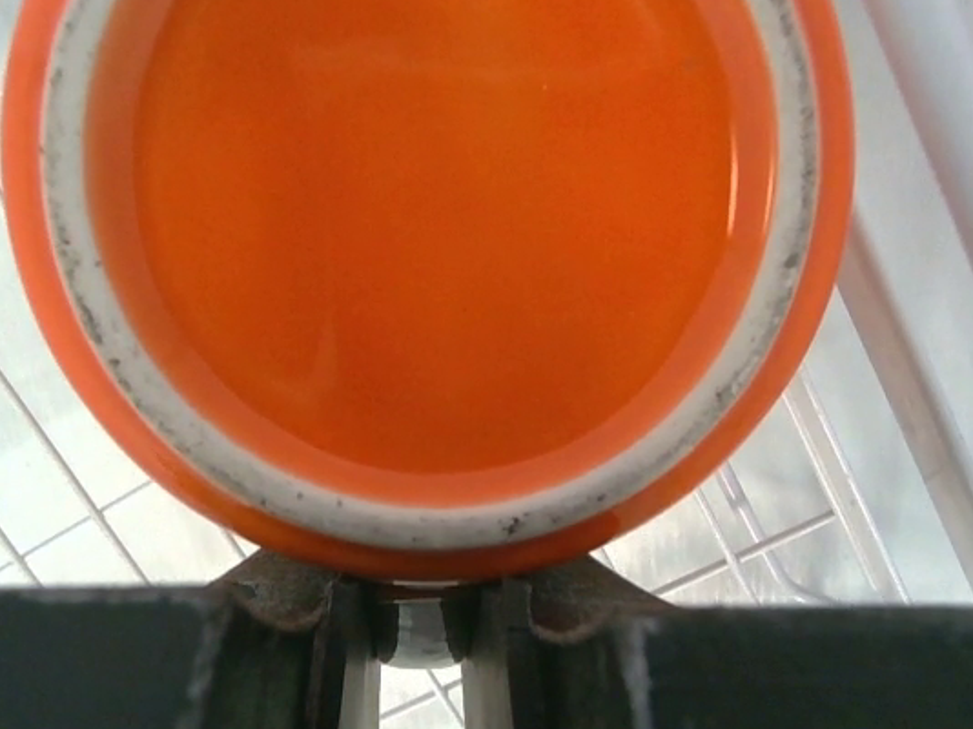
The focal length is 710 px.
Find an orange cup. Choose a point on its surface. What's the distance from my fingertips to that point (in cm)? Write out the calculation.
Where the fingertips would meet: at (426, 443), depth ≈ 14.9 cm
Orange cup: at (427, 239), depth ≈ 7.8 cm
Ahead = object depth - fingertip depth = 7.8 - 14.9 = -7.1 cm
Right of the fingertips ≈ 0.1 cm
Down from the fingertips ≈ -3.0 cm
Total distance = √(ahead² + right² + down²) = √((-7.1)² + 0.1² + (-3.0)²) = 7.7 cm
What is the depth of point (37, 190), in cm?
6.3
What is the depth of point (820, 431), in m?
0.20
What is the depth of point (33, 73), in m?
0.06
